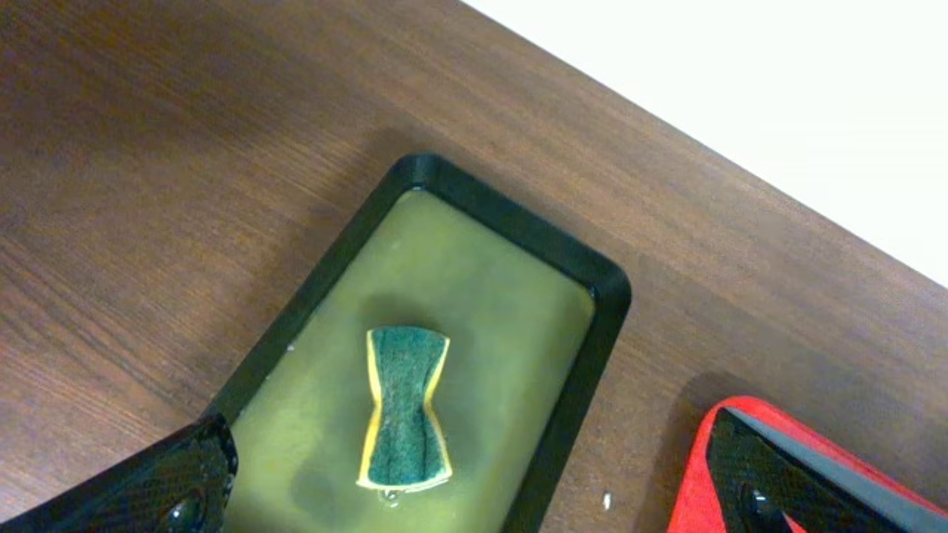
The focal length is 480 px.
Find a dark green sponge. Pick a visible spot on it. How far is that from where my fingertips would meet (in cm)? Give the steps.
Where the fingertips would meet: at (470, 438), depth ≈ 9.5 cm
Dark green sponge: at (406, 465), depth ≈ 27.3 cm
Forward = object depth - fingertip depth = 27.3 - 9.5 = 17.8 cm
Right of the fingertips ≈ -3.8 cm
Down from the fingertips ≈ 7.9 cm
Distance = √(forward² + right² + down²) = √(17.8² + (-3.8)² + 7.9²) = 19.8 cm
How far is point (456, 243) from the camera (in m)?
0.364
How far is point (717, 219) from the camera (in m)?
0.436
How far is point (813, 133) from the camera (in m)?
0.408
